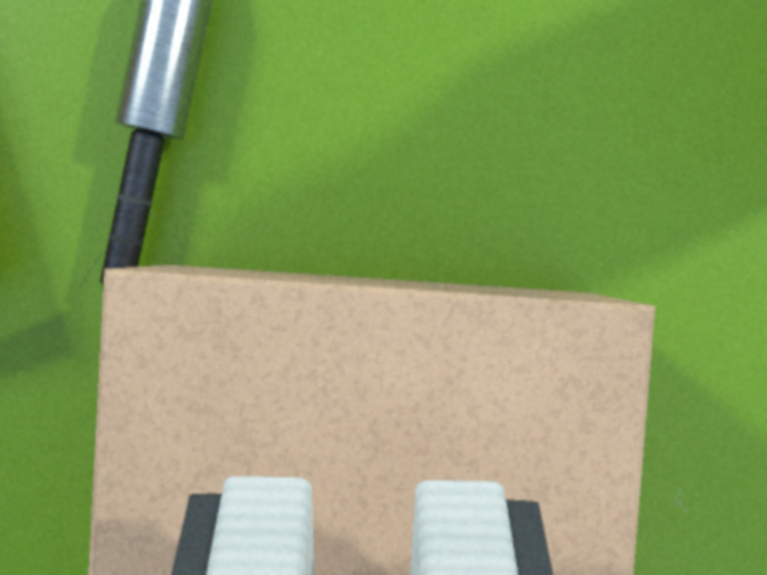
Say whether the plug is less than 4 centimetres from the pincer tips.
no
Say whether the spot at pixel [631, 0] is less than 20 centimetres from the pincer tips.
yes
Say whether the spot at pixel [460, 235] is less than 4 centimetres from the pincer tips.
no
